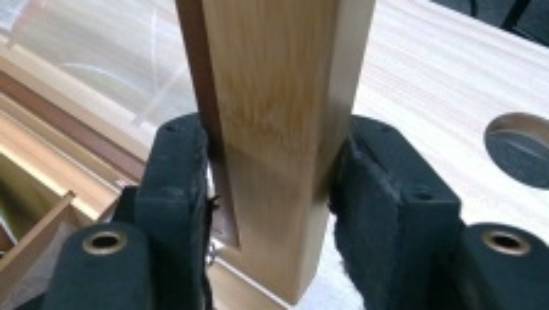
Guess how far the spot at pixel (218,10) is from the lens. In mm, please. 69
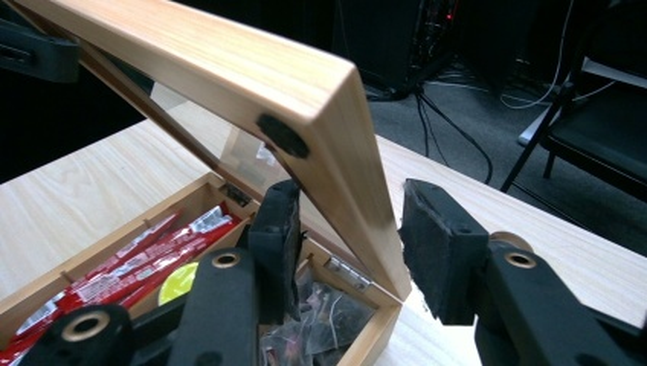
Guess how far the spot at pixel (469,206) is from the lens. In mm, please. 415
